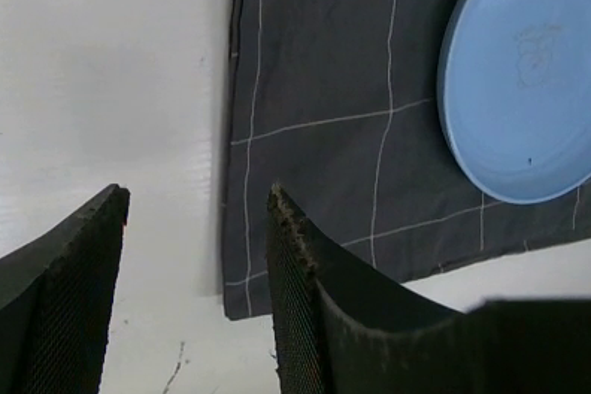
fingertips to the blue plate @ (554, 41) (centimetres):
36.4
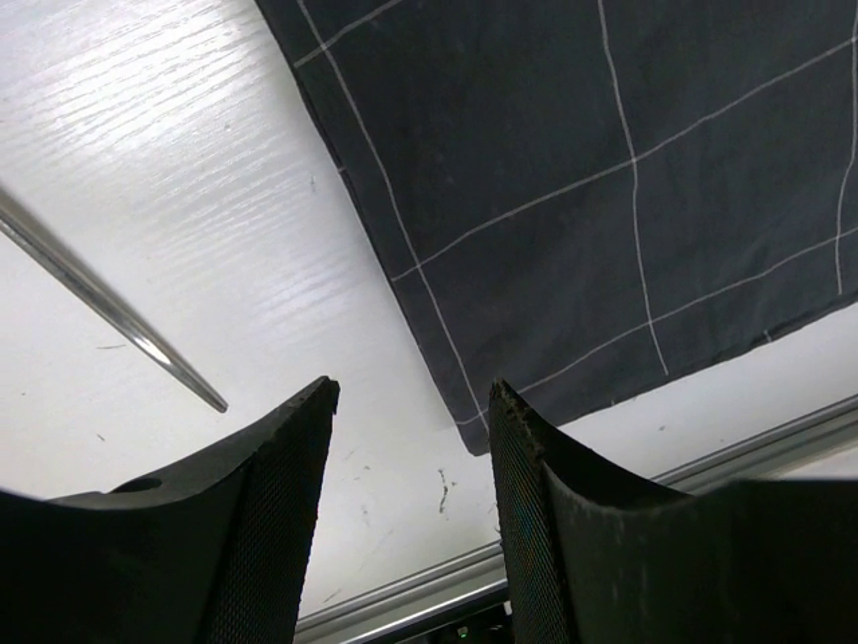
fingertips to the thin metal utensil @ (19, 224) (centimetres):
16.3
